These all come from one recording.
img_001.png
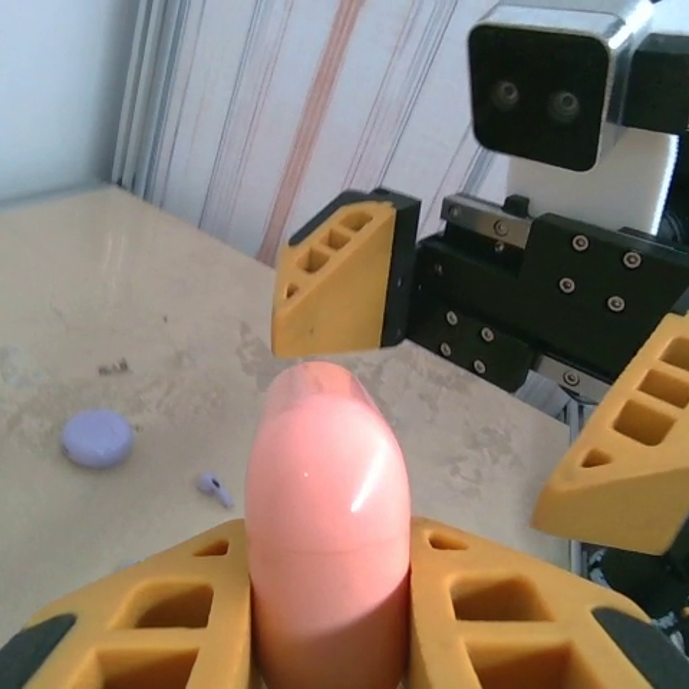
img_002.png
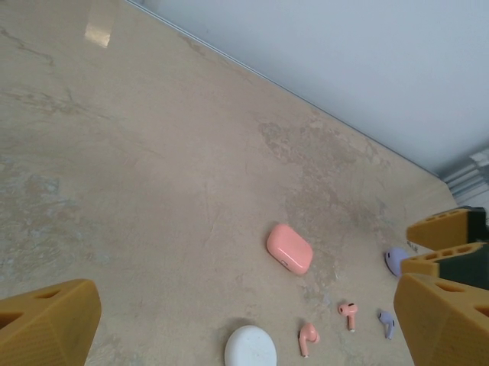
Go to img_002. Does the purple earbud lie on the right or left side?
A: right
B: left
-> A
